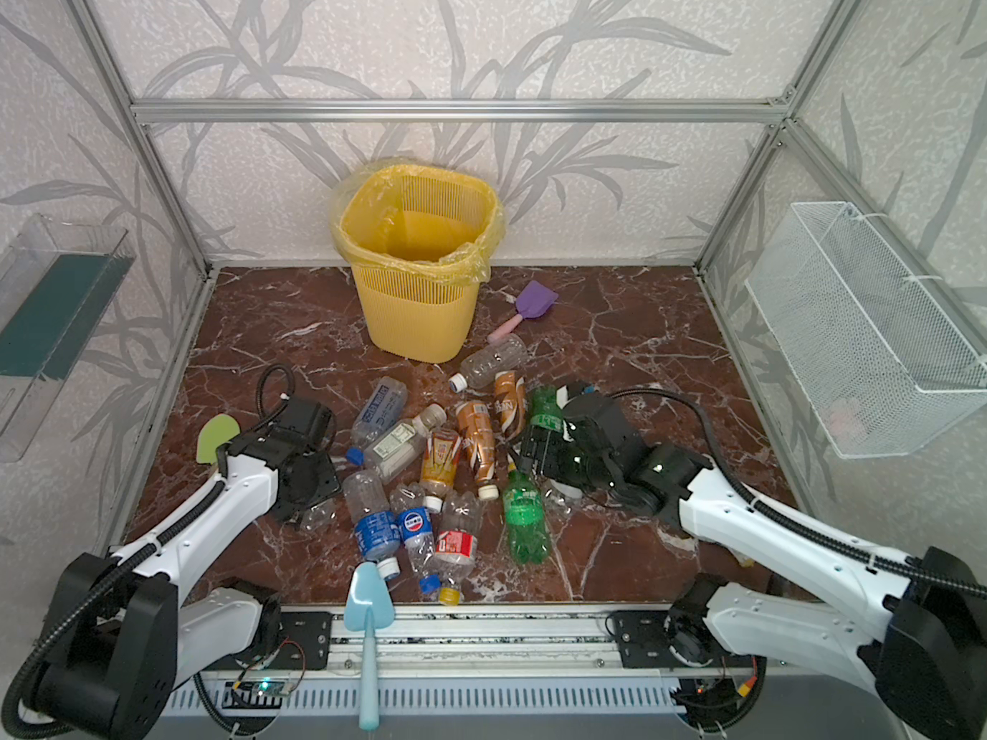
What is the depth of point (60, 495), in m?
0.81
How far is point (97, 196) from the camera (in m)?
0.91
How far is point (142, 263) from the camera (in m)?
1.05
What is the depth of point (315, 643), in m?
0.74
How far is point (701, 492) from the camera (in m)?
0.55
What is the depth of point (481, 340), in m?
1.10
